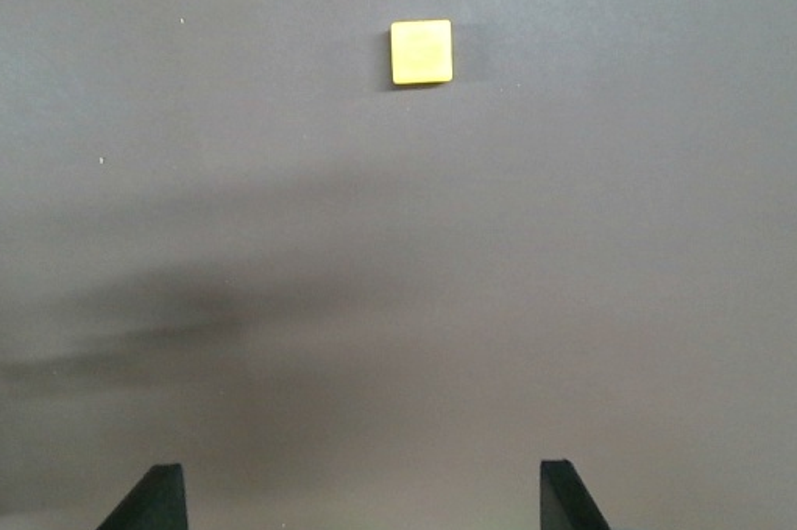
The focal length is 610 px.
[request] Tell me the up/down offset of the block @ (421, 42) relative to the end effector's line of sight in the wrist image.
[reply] Up: 19.6 centimetres
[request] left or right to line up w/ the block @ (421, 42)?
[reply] Right
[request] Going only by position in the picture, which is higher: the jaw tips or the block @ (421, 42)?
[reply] The block @ (421, 42)
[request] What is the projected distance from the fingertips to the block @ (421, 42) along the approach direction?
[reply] 37.3 centimetres
